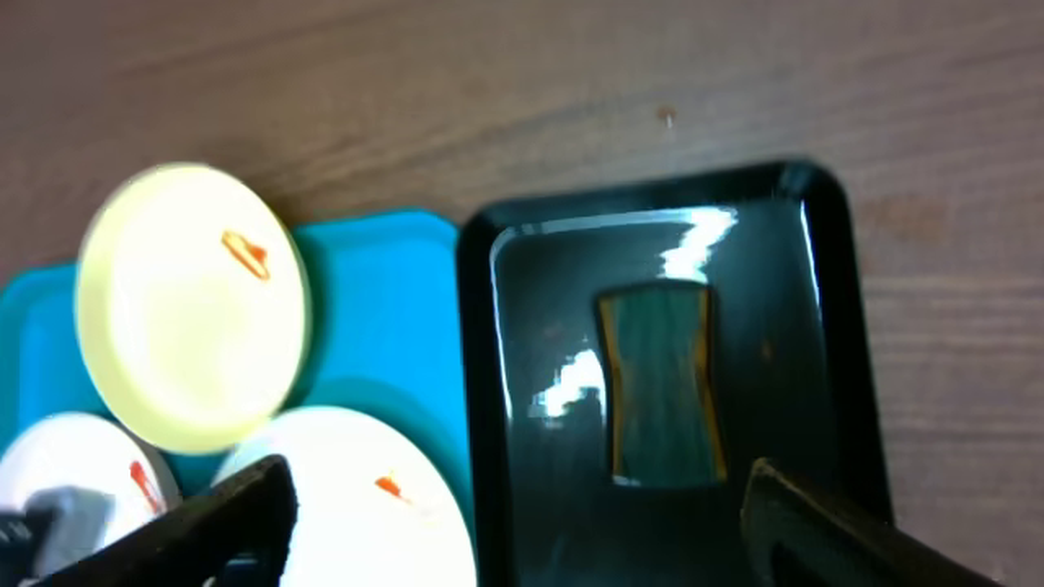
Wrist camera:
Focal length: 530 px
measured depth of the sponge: 27.7 cm
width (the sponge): 5.2 cm
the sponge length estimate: 10.8 cm
